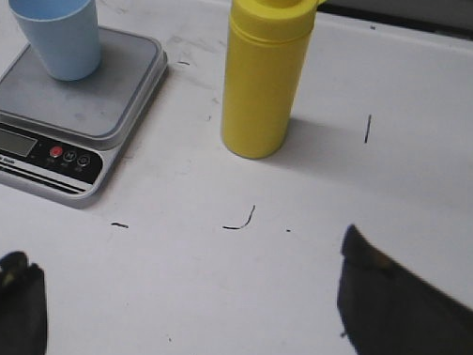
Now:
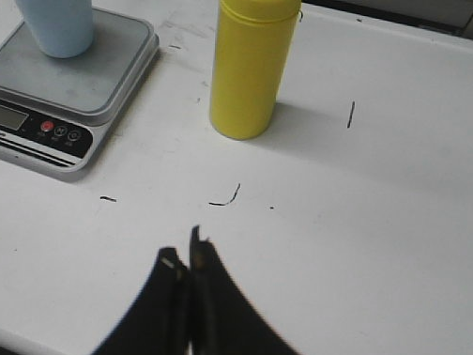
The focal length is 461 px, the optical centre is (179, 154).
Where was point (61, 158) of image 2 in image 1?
[71, 184]
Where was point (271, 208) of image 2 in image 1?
[288, 230]
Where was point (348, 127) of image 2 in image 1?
[365, 142]
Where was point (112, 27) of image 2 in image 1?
[119, 46]
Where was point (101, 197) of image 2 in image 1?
[113, 224]
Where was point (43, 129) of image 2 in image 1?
[52, 154]
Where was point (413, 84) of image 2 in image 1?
[432, 93]
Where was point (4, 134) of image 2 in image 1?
[13, 161]
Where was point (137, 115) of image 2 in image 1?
[147, 135]
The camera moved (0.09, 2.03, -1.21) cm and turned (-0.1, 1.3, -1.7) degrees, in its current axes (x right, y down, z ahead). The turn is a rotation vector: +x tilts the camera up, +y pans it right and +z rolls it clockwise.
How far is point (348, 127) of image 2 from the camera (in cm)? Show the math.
In image 1: (365, 142)
Lens distortion: small
Corrected for the turn = (365, 142) rotated by (0.1, -1.3, 1.7) degrees = (353, 147)
Parallax in y = 147 − 127 = 20 px
Pixels from centre = 147 − 154 = -7 px
Depth = (focal length × move down − pixels from centre × move ahead) ÷ parallax = (461 × 2.03 − (-7) × (-1.21)) ÷ 20 = (935.83 − 8.47) ÷ 20 = 927.36 ÷ 20 = 46.4 cm
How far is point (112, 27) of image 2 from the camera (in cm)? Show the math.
In image 1: (119, 46)
Lens distortion: small
Corrected for the turn = (119, 46) rotated by (0.1, -1.3, 1.7) degrees = (112, 43)
Parallax in y = 43 − 27 = 16 px
Pixels from centre = 43 − 154 = -111 px
Depth = (focal length × move down − pixels from centre × move ahead) ÷ parallax = (461 × 2.03 − (-111) × (-1.21)) ÷ 16 = (935.83 − 134.31) ÷ 16 = 801.52 ÷ 16 = 50.1 cm
